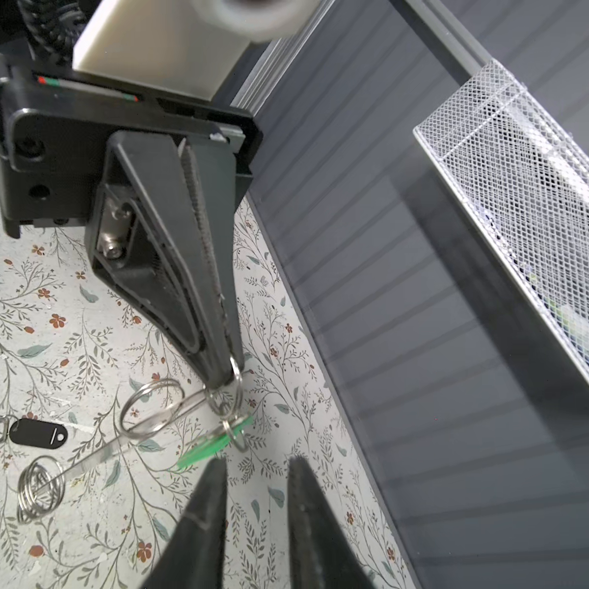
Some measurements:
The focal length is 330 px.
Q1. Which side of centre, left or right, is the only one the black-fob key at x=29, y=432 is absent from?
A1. Right

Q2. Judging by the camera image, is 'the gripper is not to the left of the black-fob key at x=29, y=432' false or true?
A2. True

